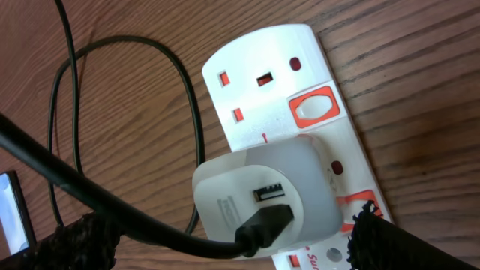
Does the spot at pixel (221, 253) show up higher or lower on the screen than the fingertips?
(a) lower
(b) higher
a
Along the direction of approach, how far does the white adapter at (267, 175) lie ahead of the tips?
1.0 centimetres
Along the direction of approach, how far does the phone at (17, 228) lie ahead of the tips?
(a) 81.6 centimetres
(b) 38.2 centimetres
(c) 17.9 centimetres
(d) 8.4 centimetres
c
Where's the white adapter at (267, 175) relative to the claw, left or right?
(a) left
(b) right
b
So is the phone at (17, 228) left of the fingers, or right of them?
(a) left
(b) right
a
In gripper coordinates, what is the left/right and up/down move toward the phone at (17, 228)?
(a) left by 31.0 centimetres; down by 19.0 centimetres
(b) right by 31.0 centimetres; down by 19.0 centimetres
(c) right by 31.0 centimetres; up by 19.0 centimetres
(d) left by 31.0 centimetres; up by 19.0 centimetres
a
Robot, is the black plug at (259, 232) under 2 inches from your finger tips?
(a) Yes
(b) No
a
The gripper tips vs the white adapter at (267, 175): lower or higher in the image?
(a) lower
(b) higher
a
